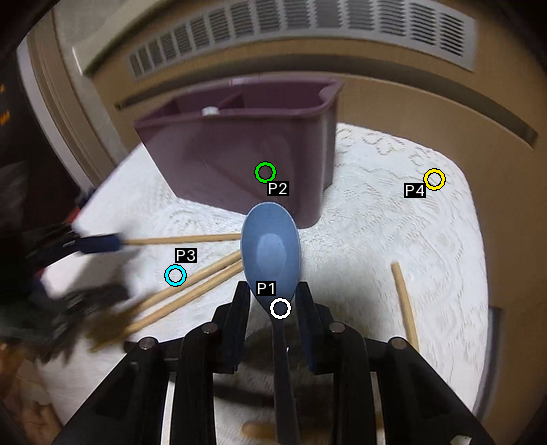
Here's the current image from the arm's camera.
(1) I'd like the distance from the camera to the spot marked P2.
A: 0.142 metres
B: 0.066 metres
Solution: A
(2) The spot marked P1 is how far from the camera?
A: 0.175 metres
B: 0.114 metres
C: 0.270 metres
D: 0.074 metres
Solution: B
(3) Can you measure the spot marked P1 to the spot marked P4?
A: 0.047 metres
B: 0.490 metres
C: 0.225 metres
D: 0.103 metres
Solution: C
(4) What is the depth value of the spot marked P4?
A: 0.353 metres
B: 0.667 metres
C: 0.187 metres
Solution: C
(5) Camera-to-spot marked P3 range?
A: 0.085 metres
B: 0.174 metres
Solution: B
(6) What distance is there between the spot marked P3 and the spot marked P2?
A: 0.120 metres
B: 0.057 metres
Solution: A
